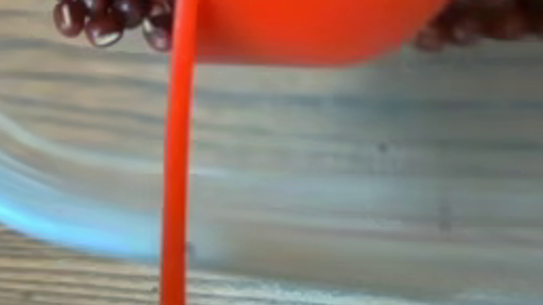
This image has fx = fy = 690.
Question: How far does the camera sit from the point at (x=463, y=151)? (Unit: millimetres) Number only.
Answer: 150

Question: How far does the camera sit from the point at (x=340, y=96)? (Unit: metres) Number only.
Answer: 0.152

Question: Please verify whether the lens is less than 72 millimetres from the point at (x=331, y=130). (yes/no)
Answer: no

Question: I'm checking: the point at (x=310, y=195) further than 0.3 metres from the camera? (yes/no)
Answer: no

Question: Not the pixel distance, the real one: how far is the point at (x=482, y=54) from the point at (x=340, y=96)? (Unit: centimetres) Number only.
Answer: 3.0

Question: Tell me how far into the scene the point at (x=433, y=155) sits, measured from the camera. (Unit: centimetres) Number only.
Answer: 15.2

